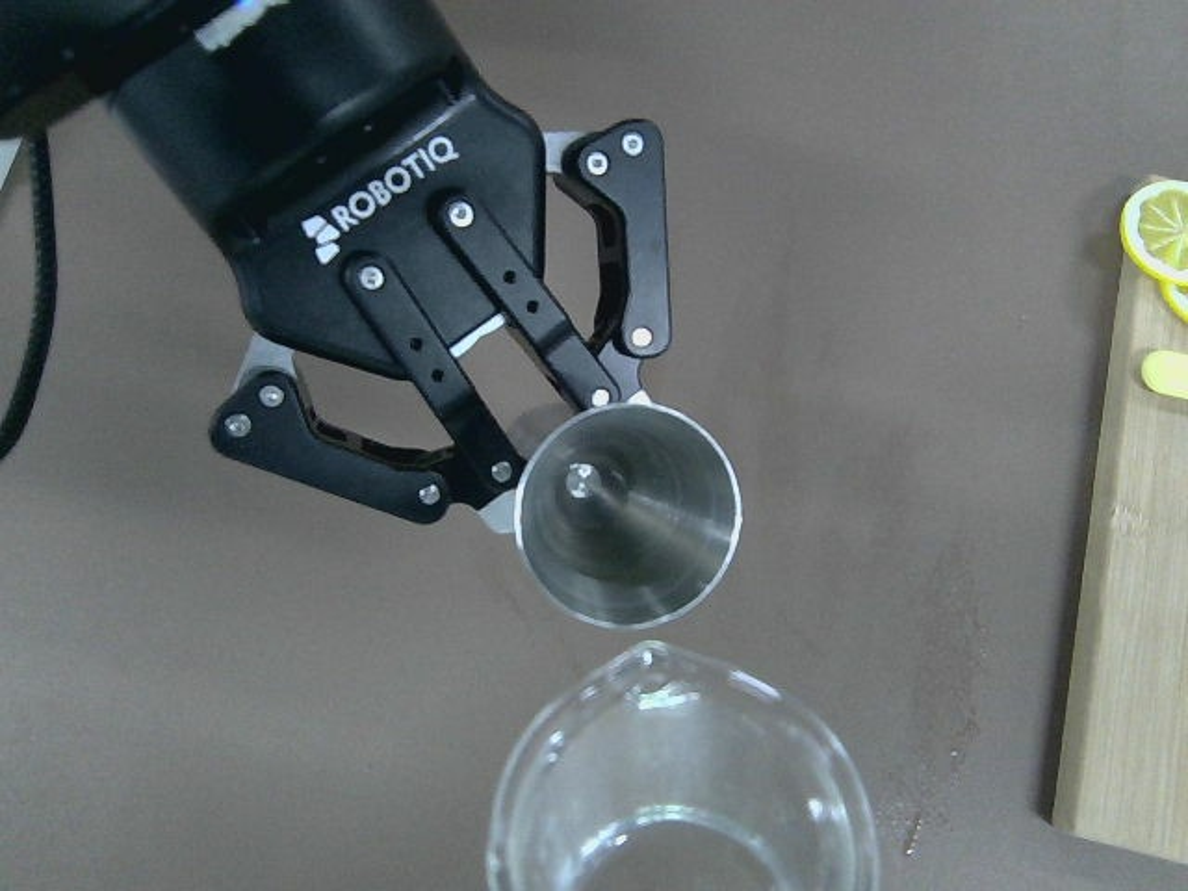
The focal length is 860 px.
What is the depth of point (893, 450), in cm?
42.4
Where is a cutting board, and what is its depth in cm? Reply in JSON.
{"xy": [1123, 756], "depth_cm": 38.0}
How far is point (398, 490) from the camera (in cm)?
21.0
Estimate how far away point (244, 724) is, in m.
0.388
